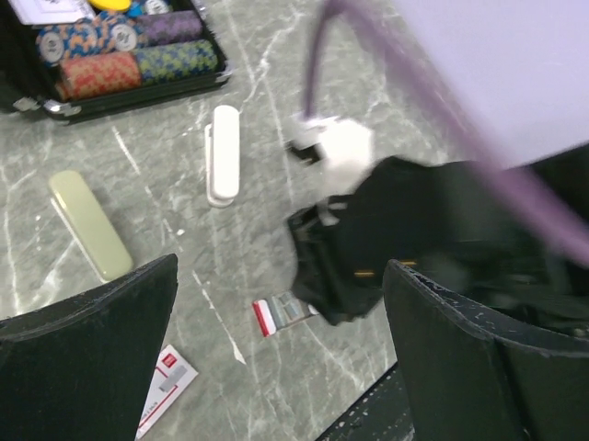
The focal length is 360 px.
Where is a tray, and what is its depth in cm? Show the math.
Position in the image: (282, 315)
Endpoints: (276, 295), (290, 325)
Apparent size = √((290 - 276)² + (325 - 295)²) = 33 px
Real size ≈ 3.6 cm
Depth = focal length · real size / apparent size = 360 · 3.6 / 33 = 39.3 cm
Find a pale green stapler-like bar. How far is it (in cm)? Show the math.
Position in the image: (89, 224)
Endpoints: (72, 235), (105, 214)
Apparent size = √((105 - 72)² + (235 - 214)²) = 39 px
Real size ≈ 3.2 cm
Depth = focal length · real size / apparent size = 360 · 3.2 / 39 = 29.5 cm
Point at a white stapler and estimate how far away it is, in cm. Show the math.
Position in the image: (224, 152)
Endpoints: (222, 105), (222, 207)
Apparent size = 207 - 105 = 102 px
Real size ≈ 11.1 cm
Depth = focal length · real size / apparent size = 360 · 11.1 / 102 = 39.2 cm
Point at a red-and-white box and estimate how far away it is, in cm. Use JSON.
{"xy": [166, 387], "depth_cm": 31.5}
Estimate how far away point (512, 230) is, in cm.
14.7
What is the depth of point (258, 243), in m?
0.413
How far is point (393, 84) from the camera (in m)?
0.622
